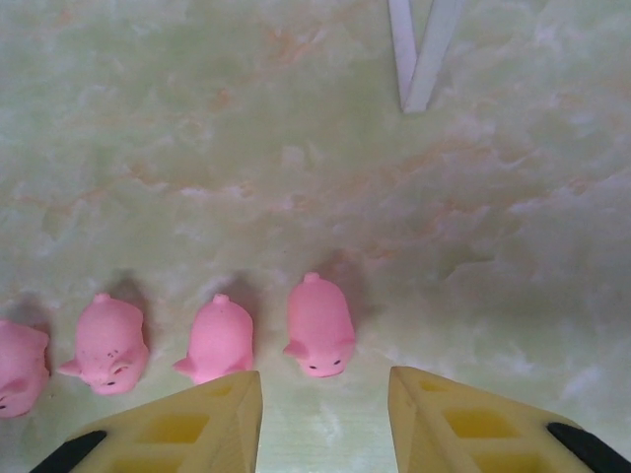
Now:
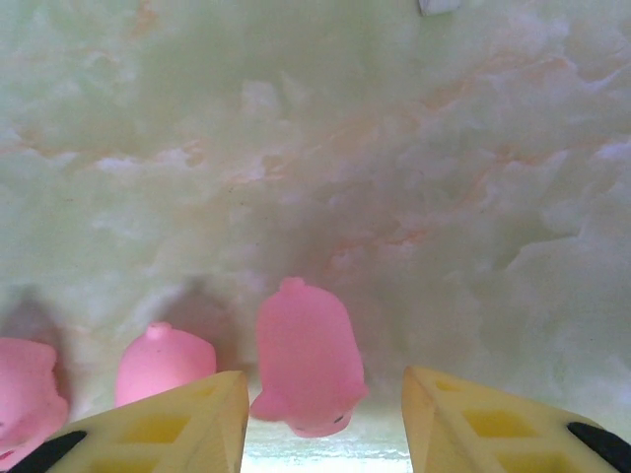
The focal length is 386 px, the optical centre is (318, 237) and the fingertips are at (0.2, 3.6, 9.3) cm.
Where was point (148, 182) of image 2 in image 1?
[215, 206]
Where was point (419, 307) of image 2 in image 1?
[388, 301]
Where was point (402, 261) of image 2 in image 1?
[379, 270]
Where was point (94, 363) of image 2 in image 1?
[167, 324]
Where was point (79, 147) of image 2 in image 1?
[170, 179]
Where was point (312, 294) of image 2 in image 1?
[324, 284]
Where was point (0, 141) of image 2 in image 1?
[117, 172]
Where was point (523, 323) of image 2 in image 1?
[455, 316]
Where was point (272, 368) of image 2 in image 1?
[295, 330]
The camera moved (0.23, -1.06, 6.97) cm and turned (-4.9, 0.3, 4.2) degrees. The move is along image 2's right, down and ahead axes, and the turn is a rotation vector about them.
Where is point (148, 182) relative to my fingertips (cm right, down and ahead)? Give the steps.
In image 1: (215, 206)
Lens distortion: small
With the camera's turn undone = (215, 206) rotated by (4.9, -0.3, -4.2) degrees = (209, 180)
Parallax in x = 209 - 148 = 61 px
Pixels from centre = 209 - 318 = -109 px
Depth = (focal length × move right - pixels from centre × move ahead) / parallax = (386 × 0.23 - (-109) × 6.97) / 61 = (88.78 - (-759.73)) / 61 = 848.51 / 61 = 13.9 cm
Right of the camera = (x - centre x) × depth / focal length = (148 - 318) × 13.9 / 386 = -6.1 cm
Down from the camera = (y - centre y) × depth / focal length = (182 - 237) × 13.9 / 386 = -2.0 cm
Offset = (right, down, depth) - fingertips = (-6.1, -2.0, 13.9) - (0.2, 3.6, 9.3) = (-6.3, -5.6, 4.6) cm
Between the fingers? no
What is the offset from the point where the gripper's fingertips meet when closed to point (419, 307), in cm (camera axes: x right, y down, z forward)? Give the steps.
In image 1: (388, 301)
Lens distortion: small
With the camera's turn undone = (388, 301) rotated by (4.9, -0.3, -4.2) degrees = (388, 262)
Parallax in y = 262 - 307 = -45 px
Pixels from centre = 262 - 237 = 25 px
Depth = (focal length × move down - pixels from centre × move ahead) / parallax = (386 × (-1.06) - 25 × 6.97) / (-45) = (-409.16 - 174.25) / (-45) = -583.41 / (-45) = 13.0 cm
Right of the camera = (x - centre x) × depth / focal length = (419 - 318) × 13.0 / 386 = 3.4 cm
Down from the camera = (y - centre y) × depth / focal length = (307 - 237) × 13.0 / 386 = 2.4 cm
Offset = (right, down, depth) - fingertips = (3.4, 2.4, 13.0) - (0.2, 3.6, 9.3) = (3.2, -1.2, 3.7) cm
Between the fingers? no
